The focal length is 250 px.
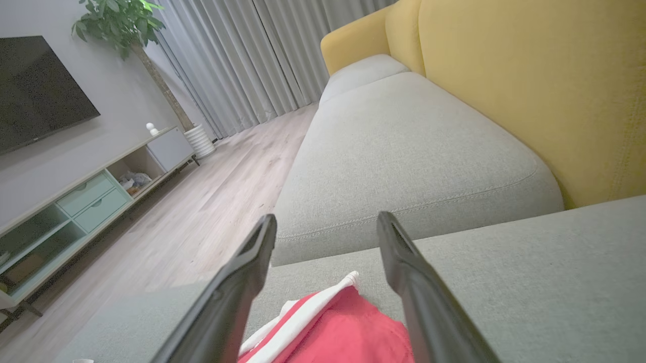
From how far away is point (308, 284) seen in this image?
1.061 feet

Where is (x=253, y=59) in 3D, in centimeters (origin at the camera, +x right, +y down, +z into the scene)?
(-90.4, -183.3, 316.6)

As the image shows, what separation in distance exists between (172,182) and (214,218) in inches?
60.49

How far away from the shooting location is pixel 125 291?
4.092ft

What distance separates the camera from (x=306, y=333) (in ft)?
0.75

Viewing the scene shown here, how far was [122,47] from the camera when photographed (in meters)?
2.52

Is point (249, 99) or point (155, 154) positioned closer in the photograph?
point (155, 154)

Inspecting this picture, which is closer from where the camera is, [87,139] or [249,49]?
[87,139]

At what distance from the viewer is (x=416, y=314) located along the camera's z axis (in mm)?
69

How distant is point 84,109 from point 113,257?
1392 mm

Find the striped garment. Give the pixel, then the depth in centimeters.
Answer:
(347,327), 21.6 centimeters

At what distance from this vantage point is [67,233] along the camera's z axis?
1682 millimetres

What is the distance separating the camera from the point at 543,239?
260 mm

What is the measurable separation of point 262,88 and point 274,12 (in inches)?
34.68

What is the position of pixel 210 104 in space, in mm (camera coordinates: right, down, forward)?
(-1602, -1397, 3510)

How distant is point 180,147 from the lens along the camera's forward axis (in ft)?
8.65

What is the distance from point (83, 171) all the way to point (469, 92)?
274.8cm

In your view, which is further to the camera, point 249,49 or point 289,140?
point 249,49
